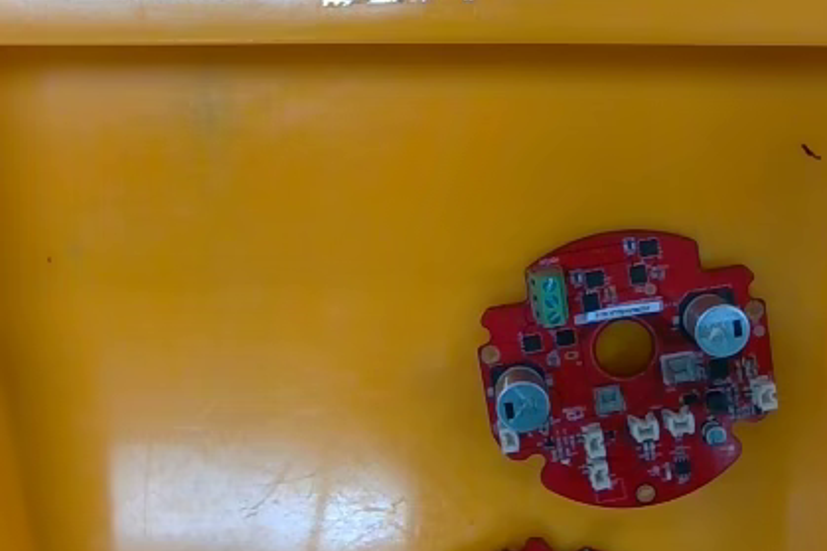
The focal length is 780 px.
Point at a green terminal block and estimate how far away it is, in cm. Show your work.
Position in the image: (547, 291)
Opposite edges: (544, 267), (551, 326)
Apparent span = √((551 - 544)² + (326 - 267)²) = 59 px
Real span ≈ 1.8 cm
Distance from the camera = focal length × real span / apparent span = 780 × 1.8 / 59 = 23.8 cm
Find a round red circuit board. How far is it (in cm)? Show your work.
Position in the image: (543, 374)
Opposite edges: (486, 390), (771, 346)
Apparent span = √((771 - 486)² + (390 - 346)²) = 288 px
Real span ≈ 9.2 cm
Distance from the camera = focal length × real span / apparent span = 780 × 9.2 / 288 = 24.9 cm
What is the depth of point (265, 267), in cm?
24.5
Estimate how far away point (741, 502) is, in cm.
27.2
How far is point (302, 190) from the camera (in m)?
0.237
